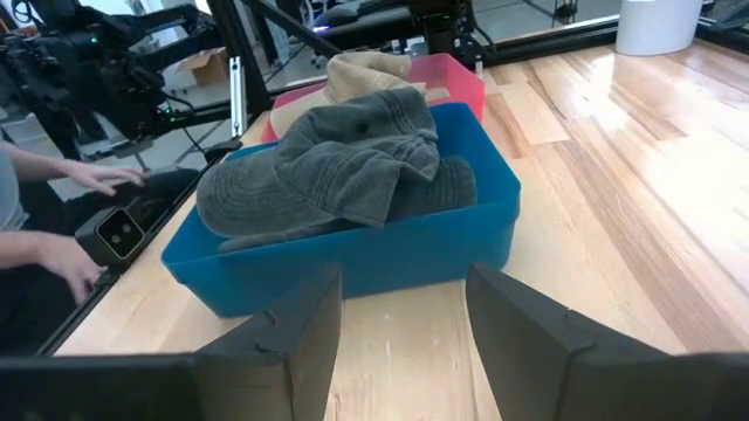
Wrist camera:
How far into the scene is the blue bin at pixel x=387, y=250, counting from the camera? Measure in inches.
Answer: Approximately 9.8 inches
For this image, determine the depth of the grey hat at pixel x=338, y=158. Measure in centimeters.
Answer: Approximately 25.4 centimeters
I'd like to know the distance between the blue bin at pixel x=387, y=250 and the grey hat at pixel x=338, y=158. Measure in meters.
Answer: Approximately 0.070 meters
